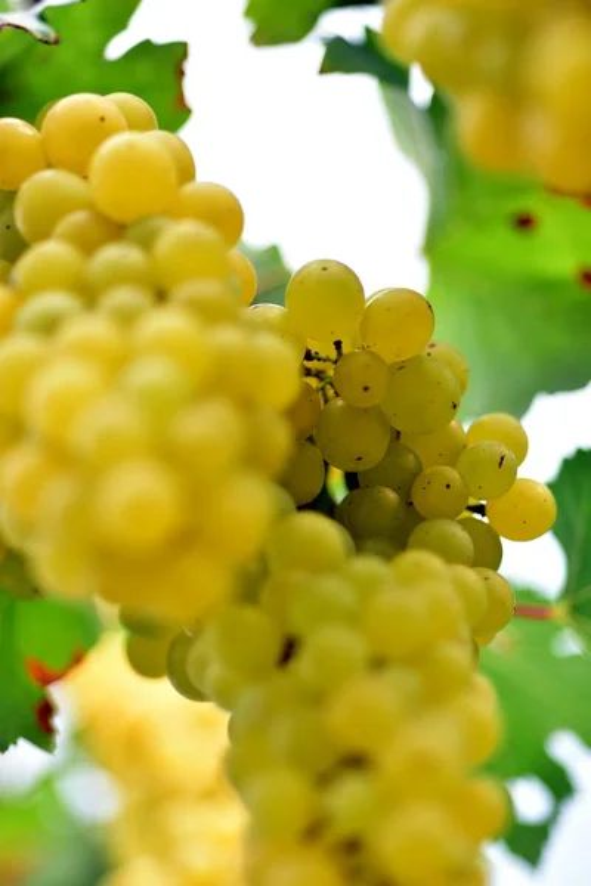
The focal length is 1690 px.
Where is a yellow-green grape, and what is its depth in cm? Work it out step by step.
Location: (136, 507)
Edges: (108, 550), (164, 464)
Span in the image = √((164 - 108)² + (550 - 464)²) = 103 px
Physical span ≈ 1.4 cm
Distance from the camera = focal length × physical span / span in the image = 1690 × 1.4 / 103 = 23.0 cm
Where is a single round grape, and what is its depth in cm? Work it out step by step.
Location: (132, 177)
Edges: (99, 146), (166, 211)
Span in the image = √((166 - 99)² + (211 - 146)²) = 93 px
Physical span ≈ 1.6 cm
Distance from the camera = focal length × physical span / span in the image = 1690 × 1.6 / 93 = 29.1 cm
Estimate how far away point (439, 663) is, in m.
0.262
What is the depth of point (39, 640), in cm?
38.2
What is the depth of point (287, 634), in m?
0.275
